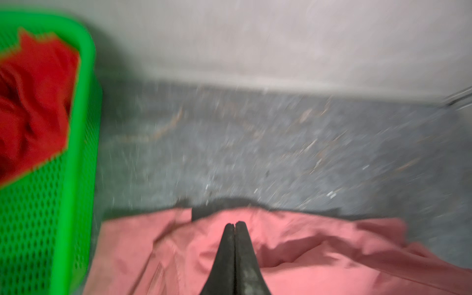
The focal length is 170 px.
Input: In the direction the gripper is pointing, how far off is the green basket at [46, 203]? No need to be exact.
Output: 11 centimetres more.
Input: Seen from my wrist camera, is the pink cloth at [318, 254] above or below my line, and how far? No need to be exact.
Output: Target offset 17 centimetres down.
Input: how far left-right is the pink cloth relative to the hand
No need to be exact.
Output: Close to 13 centimetres right.
Input: Right or left: which way to slide the gripper toward the green basket?
Output: Left, judging by the image.
Input: Give the depth of the pink cloth relative to the camera. No need to be exact.
Output: Somewhere near 26 centimetres.
